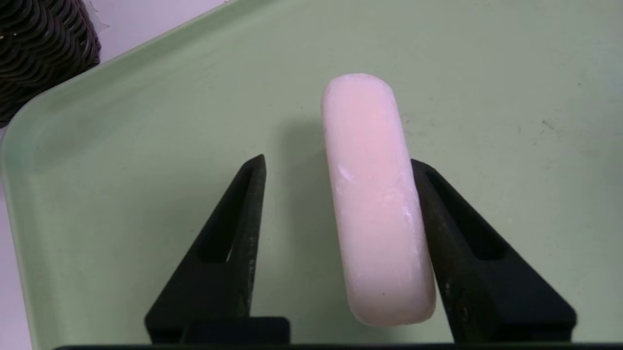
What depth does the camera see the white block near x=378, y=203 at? about 10 cm
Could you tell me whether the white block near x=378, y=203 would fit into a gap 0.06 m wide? yes
